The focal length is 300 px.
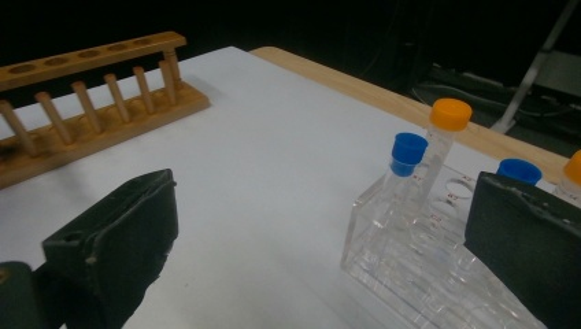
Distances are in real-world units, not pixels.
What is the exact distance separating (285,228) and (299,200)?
34 mm

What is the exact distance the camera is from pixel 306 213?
10.43 inches

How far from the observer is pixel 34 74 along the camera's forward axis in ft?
0.924

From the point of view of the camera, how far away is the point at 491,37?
1746 millimetres

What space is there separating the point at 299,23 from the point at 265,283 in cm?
149.8

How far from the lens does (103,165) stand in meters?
0.311

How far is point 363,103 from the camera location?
41.8 centimetres

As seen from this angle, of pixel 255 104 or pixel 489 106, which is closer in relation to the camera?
pixel 255 104

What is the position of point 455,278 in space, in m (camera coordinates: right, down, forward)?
(0.083, 0.058, 0.149)

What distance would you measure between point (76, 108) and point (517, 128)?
181.4 cm

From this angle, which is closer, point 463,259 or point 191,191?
point 463,259

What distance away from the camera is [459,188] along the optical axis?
0.195 m

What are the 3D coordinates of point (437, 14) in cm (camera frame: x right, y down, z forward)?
(69.2, -70.0, 138.4)

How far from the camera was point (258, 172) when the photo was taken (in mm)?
306

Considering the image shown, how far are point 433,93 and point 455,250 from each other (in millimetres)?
1825

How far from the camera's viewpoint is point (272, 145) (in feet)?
1.117

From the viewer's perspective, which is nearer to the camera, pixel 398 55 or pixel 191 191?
pixel 191 191

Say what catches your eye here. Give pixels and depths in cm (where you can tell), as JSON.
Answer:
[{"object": "clear rack", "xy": [424, 273]}, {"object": "wooden rack", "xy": [88, 103], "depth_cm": 30.9}, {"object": "blue-capped tube", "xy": [410, 155], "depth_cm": 15.0}, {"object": "orange-capped tube", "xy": [451, 114], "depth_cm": 16.7}]
